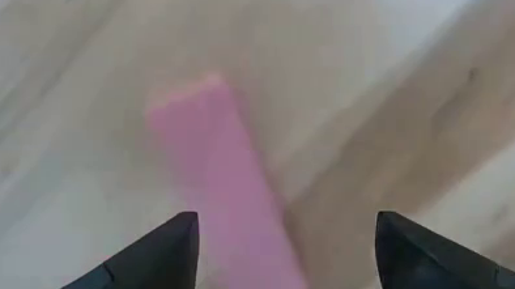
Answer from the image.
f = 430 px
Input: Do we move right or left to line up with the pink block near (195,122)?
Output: For the pink block near (195,122), it's left.
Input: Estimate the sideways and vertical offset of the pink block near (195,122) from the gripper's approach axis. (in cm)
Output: Shift 3 centimeters to the left and 2 centimeters up.
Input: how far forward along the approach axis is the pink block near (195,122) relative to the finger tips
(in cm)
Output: The pink block near (195,122) is 3 centimeters ahead.
